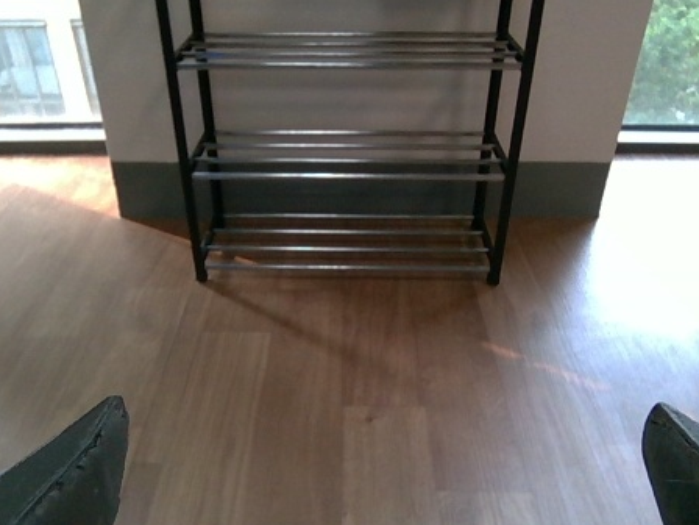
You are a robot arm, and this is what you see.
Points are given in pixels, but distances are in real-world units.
1. So how far is the spot at [158, 428] from the spot at [27, 194]?
They're about 81.6 centimeters apart.
2. Report the depth difference of the spot at [169, 224] with respect to the spot at [495, 377].
Something like 37.2 centimeters.
3. What distance is the spot at [245, 399] from the camera at?
81.8 centimeters.
4. Depth comparison between the spot at [27, 194] and the spot at [158, 428]: which is farther?
the spot at [27, 194]
5. What's the depth of the spot at [395, 364] in this frame?
Maybe 87.7 centimeters.
6. The spot at [448, 25] is how far from the camera?
Looks like 96.8 centimeters.
